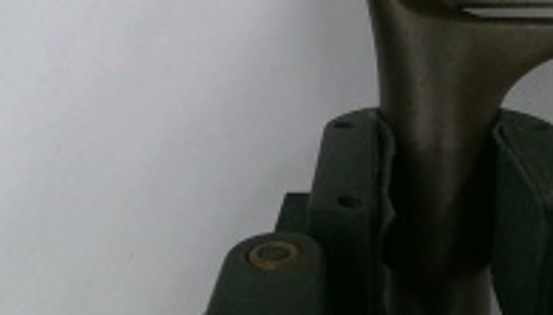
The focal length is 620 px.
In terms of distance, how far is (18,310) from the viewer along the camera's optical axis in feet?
0.469

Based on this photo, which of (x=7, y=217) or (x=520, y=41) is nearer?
(x=520, y=41)

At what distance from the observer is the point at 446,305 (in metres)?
0.090

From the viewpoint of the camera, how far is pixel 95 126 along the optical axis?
136 millimetres

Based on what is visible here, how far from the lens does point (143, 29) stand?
13.3cm

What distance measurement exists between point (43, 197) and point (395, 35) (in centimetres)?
8.7

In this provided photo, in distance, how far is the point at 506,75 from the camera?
8.8 centimetres

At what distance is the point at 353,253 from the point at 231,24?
0.217 feet

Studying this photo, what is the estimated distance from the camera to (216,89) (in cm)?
12.8

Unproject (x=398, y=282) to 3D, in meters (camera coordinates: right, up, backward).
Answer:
(0.019, -0.019, -0.094)

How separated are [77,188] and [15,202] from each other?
0.015 metres

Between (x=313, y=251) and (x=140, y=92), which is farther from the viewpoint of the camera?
(x=140, y=92)

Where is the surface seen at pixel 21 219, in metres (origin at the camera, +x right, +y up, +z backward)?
(-0.053, -0.013, -0.142)

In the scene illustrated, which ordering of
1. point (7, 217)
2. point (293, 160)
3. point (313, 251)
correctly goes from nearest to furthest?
point (313, 251) → point (293, 160) → point (7, 217)

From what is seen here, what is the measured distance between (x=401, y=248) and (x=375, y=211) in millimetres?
18

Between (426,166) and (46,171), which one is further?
(46,171)

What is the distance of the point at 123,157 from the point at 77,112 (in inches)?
0.55

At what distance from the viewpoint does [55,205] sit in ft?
0.458

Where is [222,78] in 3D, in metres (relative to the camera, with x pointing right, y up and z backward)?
(-0.010, 0.016, -0.128)

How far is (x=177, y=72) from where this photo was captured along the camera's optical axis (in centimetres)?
13.1

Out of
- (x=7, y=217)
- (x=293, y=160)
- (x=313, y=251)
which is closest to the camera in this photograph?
(x=313, y=251)

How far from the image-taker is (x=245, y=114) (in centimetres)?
12.6

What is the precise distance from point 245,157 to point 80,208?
0.038 metres
